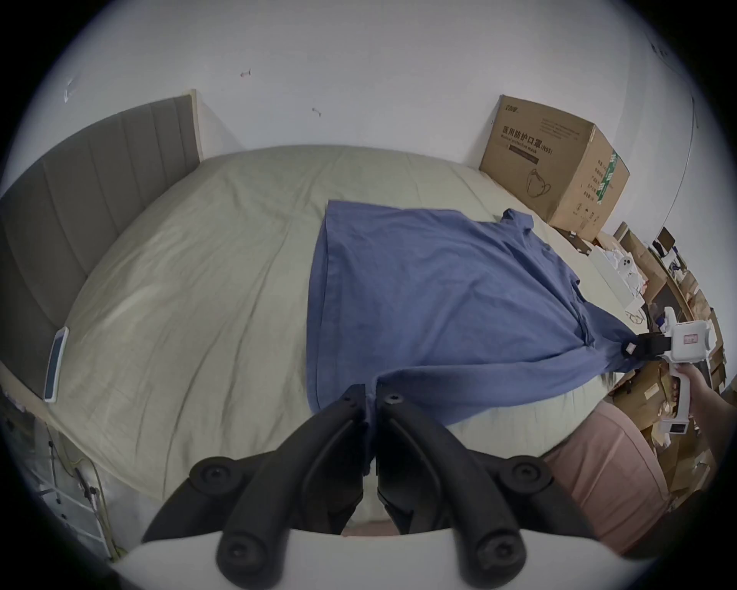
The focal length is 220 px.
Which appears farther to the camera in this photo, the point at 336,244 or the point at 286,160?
the point at 286,160

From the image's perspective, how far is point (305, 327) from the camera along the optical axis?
9.50 inches

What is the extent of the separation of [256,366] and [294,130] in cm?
105.2

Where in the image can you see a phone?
[57,364]

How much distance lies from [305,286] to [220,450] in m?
0.217

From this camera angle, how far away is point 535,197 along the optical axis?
71.2 centimetres

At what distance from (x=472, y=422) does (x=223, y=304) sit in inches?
12.95

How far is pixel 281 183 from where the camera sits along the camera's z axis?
1.631 feet

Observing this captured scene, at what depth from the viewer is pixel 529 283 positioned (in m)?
0.340

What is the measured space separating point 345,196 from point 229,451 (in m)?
0.502

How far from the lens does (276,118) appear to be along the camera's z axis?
720 millimetres

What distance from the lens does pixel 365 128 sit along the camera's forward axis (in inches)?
33.17

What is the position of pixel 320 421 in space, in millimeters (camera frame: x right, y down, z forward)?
(-19, 49, 75)

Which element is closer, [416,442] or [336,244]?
[416,442]

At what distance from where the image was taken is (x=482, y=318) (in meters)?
0.276

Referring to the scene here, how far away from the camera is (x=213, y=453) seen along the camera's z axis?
13.2 cm

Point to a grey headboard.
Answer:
(78, 198)

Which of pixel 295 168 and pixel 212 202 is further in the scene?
pixel 295 168

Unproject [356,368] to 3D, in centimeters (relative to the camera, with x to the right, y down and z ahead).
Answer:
(-1.2, 7.4, 21.5)
